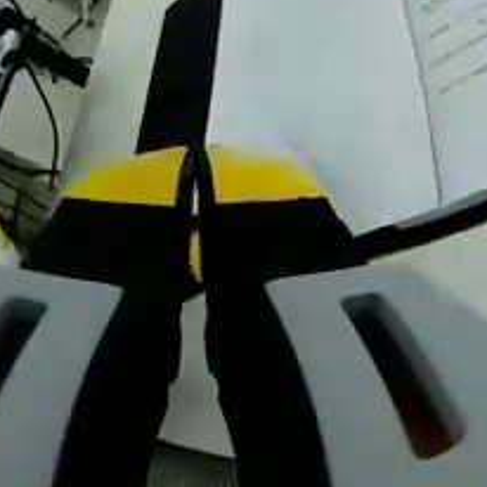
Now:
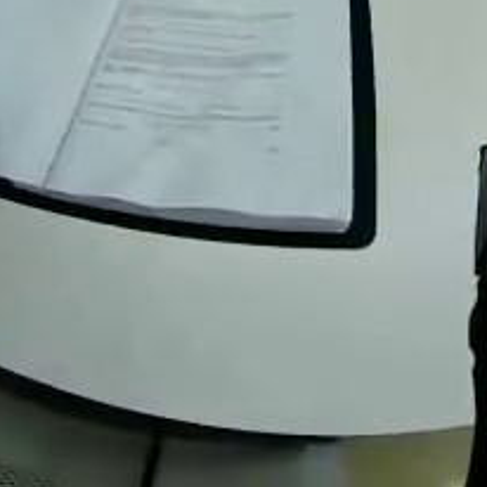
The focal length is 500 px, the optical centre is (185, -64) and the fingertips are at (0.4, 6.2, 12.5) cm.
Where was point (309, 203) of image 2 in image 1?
out of view
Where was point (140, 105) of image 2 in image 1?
out of view
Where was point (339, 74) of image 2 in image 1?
out of view
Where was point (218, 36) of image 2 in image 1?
out of view
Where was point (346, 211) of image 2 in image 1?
out of view
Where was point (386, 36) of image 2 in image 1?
out of view
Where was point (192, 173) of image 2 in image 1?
out of view
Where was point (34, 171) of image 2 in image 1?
[419, 195]
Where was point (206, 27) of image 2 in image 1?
out of view
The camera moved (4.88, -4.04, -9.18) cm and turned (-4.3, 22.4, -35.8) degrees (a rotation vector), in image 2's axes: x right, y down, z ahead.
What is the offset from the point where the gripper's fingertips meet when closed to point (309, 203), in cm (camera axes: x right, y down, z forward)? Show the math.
Same point in image 1: out of view, so can't triangulate
Estimated depth ≈ 24.1 cm
Right of the camera ≈ 6.8 cm
Down from the camera ≈ 14.7 cm
From the fingertips = (right, down, depth) − fingertips = (6.8, 14.7, 24.1) − (0.4, 6.2, 12.5) = (6.4, 8.5, 11.6) cm
Between the fingers? no
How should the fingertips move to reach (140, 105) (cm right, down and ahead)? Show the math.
Same point in image 1: out of view, so can't triangulate
Estimated depth ≈ 32.3 cm
Right of the camera ≈ -3.0 cm
Down from the camera ≈ 11.4 cm
From the fingertips = (right, down, depth) − fingertips = (-3.0, 11.4, 32.3) − (0.4, 6.2, 12.5) = (-3.4, 5.2, 19.8) cm
Between the fingers? no
